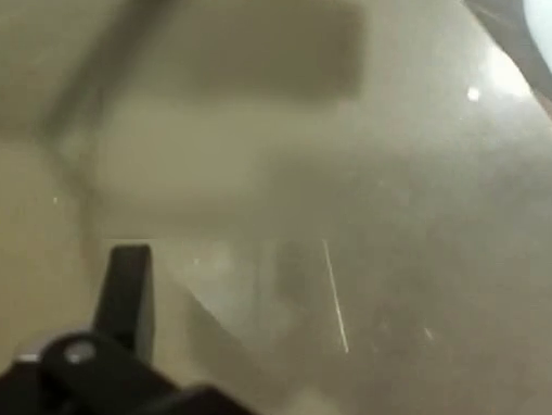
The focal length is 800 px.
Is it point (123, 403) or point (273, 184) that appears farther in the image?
point (273, 184)

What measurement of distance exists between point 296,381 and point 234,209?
0.241 ft

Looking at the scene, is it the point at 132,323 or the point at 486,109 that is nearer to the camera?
the point at 132,323

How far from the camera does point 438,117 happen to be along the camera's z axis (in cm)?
27.6

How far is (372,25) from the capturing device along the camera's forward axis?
26.6cm

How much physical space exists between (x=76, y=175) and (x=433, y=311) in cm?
14.0

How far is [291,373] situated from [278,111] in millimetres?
101

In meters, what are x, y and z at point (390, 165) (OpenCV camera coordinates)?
(0.040, -0.015, 0.281)

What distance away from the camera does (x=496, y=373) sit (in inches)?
12.14

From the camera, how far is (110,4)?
0.262m

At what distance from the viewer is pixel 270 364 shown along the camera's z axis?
305mm

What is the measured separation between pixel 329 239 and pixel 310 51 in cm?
6.8

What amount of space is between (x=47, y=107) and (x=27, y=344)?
0.308ft

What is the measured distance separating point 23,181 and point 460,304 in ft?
0.544

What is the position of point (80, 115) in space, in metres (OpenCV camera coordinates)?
(-0.068, -0.032, 0.273)

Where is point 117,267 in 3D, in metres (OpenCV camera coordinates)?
(-0.029, 0.011, 0.143)

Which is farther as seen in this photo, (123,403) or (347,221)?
(347,221)

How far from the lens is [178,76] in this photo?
10.61 inches

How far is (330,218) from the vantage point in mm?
287

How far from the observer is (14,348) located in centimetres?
30.1

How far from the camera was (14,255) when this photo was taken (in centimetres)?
28.9
